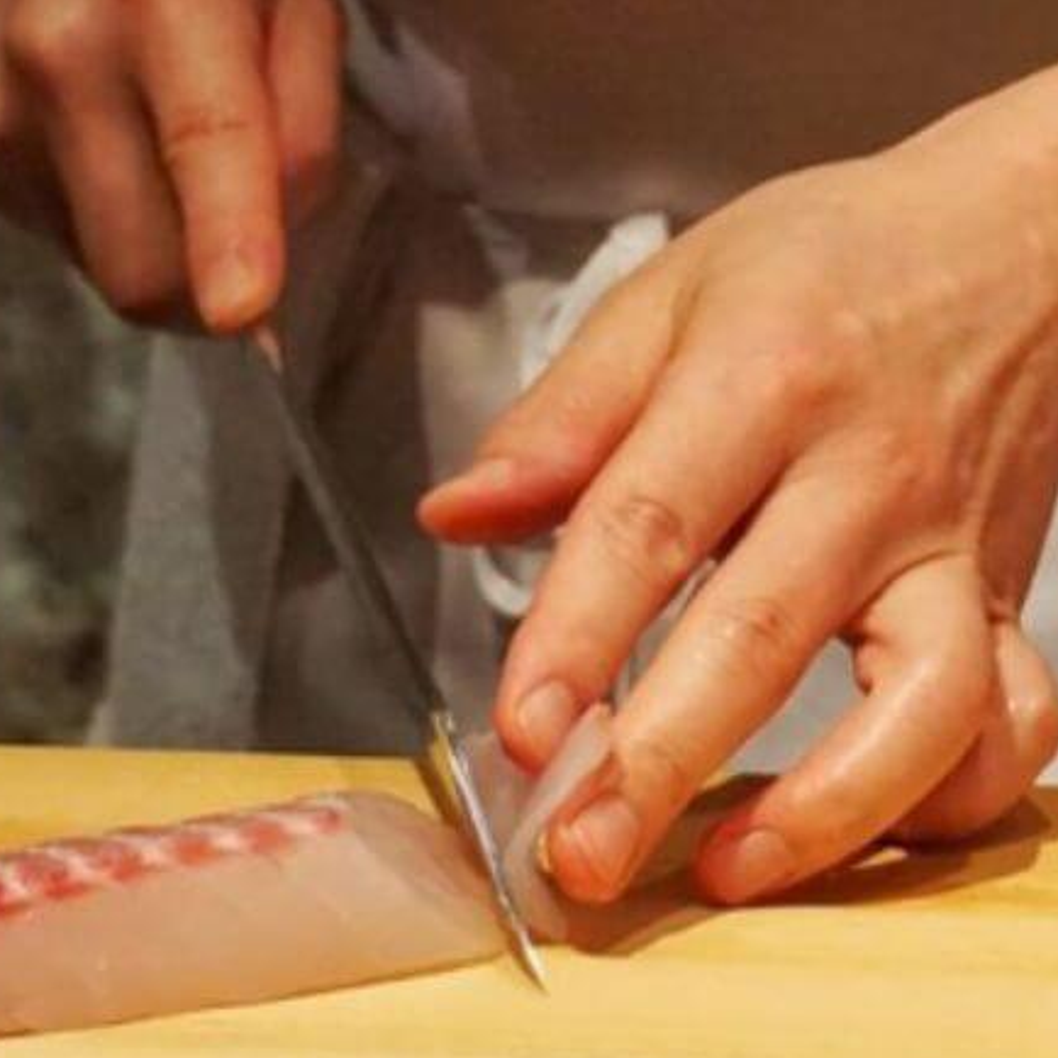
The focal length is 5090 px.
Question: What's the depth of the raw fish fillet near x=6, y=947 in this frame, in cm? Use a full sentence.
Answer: The camera is separated from the raw fish fillet near x=6, y=947 by 92 centimetres.

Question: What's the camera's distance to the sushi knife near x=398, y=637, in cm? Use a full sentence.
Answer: The sushi knife near x=398, y=637 appears at a camera distance of 99 centimetres.

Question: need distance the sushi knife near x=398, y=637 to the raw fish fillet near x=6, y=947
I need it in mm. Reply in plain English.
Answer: Straight-line distance, the sushi knife near x=398, y=637 to the raw fish fillet near x=6, y=947: 112 millimetres.

